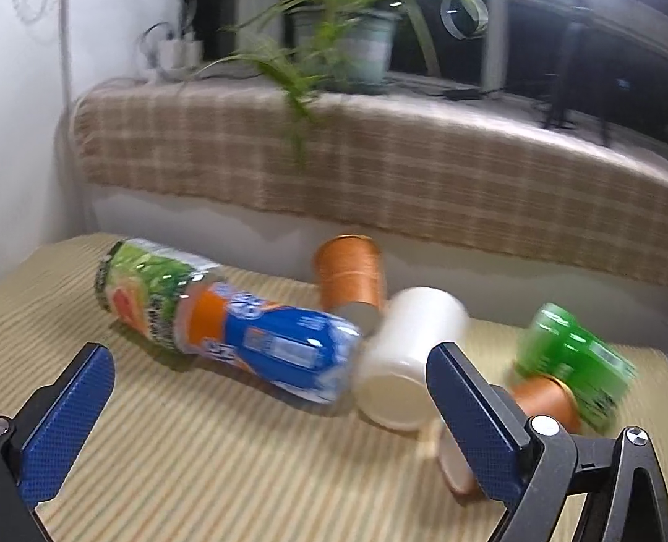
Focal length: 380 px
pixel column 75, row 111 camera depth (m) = 0.420
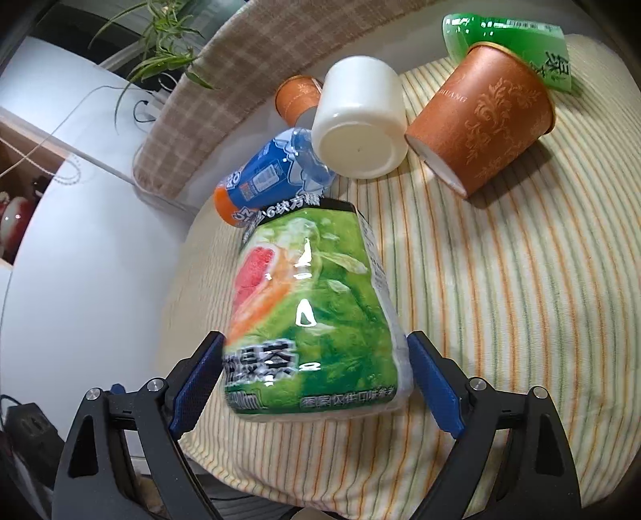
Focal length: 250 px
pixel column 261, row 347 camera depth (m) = 0.083
